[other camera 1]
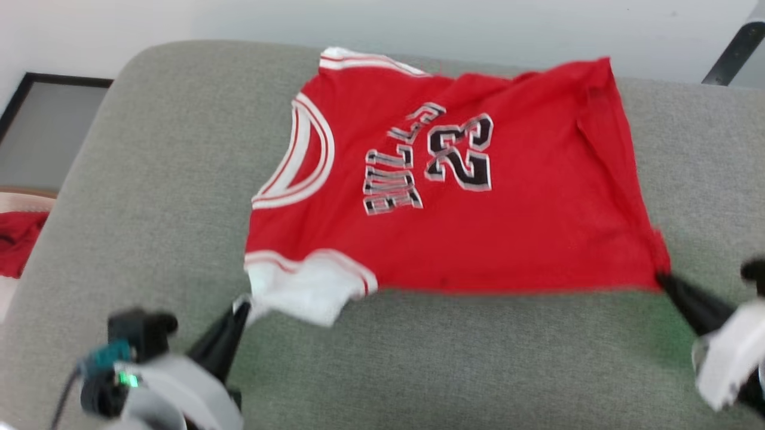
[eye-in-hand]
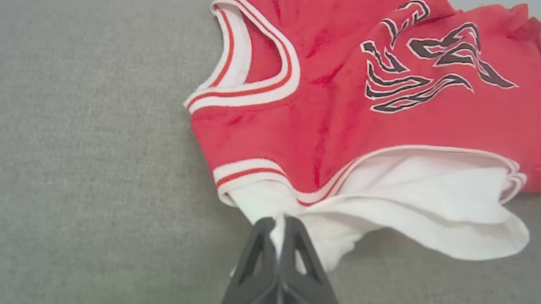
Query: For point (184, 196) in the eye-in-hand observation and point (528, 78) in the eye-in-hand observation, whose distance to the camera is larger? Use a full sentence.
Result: Seen from the camera, of point (184, 196) in the eye-in-hand observation and point (528, 78) in the eye-in-hand observation the further one is point (528, 78) in the eye-in-hand observation.
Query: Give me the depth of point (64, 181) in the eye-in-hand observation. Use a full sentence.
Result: The distance between the lens and point (64, 181) in the eye-in-hand observation is 0.20 m.
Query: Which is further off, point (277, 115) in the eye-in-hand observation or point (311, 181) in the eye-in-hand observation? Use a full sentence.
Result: Of the pair point (277, 115) in the eye-in-hand observation and point (311, 181) in the eye-in-hand observation, the one farther out is point (277, 115) in the eye-in-hand observation.
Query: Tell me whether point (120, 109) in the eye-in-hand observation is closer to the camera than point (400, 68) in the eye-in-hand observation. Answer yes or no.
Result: yes
